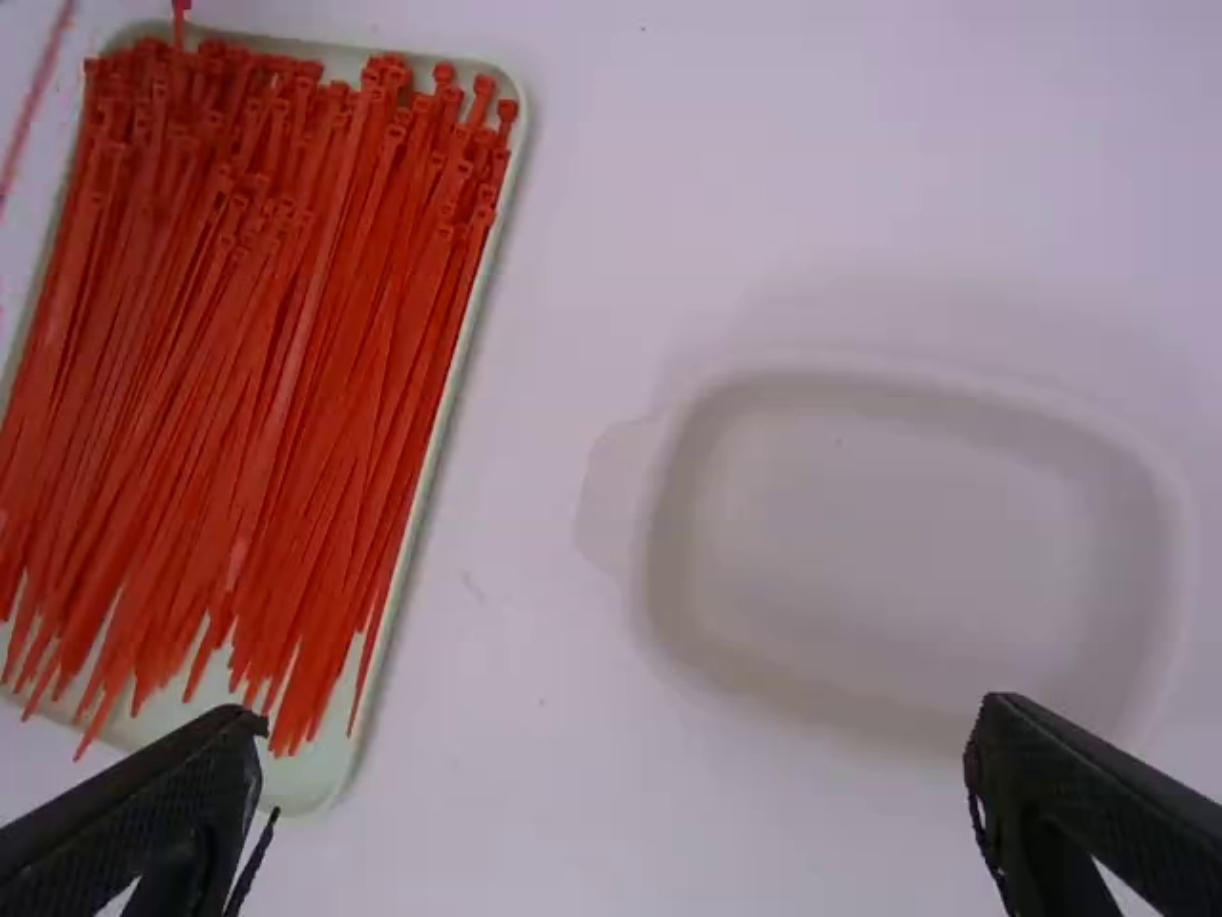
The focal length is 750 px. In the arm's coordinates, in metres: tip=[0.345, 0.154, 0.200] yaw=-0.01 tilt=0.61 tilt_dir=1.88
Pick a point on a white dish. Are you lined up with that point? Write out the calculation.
White dish: at (898, 554)
Where the gripper would land, going straight down: (739, 615)
Error right in the picture ≈ 0.066 m
Error up in the picture ≈ 0.025 m
Picture right, in the arm's axes = (cos(yaw), sin(yaw)) = (cos(-0.01), sin(-0.01)) = (1.000, -0.010)
Picture up, in the arm's axes = (-sin(yaw), cos(yaw)) = (0.010, 1.000)
Move = error right · picture right + error up · picture up = 0.066 · (1.000, -0.010) + 0.025 · (0.010, 1.000) = (0.066, 0.024) m
New position = tip + move = (0.345, 0.154) + (0.066, 0.024) = (0.411, 0.178) m
Length of the move = √(0.066² + 0.024²) = 0.070 m
Lined up (within 0.02 m)? 0.070 ≥ 0.02, so no
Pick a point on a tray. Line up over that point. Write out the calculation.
Tray: at (317, 761)
Where the gripper would land, going straight down: (739, 615)
Error right in the picture ≈ -0.201 m
Error up in the picture ≈ -0.072 m
Picture right, in the arm's axes = (cos(yaw), sin(yaw)) = (cos(-0.01), sin(-0.01)) = (1.000, -0.010)
Picture up, in the arm's axes = (-sin(yaw), cos(yaw)) = (0.010, 1.000)
Move = error right · picture right + error up · picture up = -0.201 · (1.000, -0.010) + (-0.072) · (0.010, 1.000) = (-0.202, -0.070) m
New position = tip + move = (0.345, 0.154) + (-0.202, -0.070) = (0.143, 0.084) m
Length of the move = √((-0.202)² + (-0.070)²) = 0.214 m
Lined up already (within 0.02 m)? 0.214 ≥ 0.02, so no
